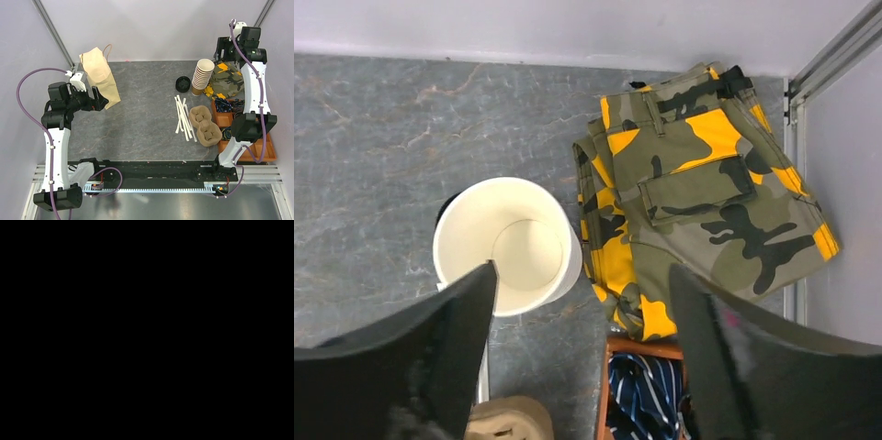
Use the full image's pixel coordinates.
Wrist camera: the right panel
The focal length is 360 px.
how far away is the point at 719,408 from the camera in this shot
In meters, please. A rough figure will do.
0.09m

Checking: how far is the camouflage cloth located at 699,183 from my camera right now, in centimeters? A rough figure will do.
43cm

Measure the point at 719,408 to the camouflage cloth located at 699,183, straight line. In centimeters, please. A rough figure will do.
36cm

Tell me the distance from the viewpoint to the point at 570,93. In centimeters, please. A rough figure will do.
49cm

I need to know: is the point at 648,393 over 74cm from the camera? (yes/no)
no

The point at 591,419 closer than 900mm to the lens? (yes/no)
yes

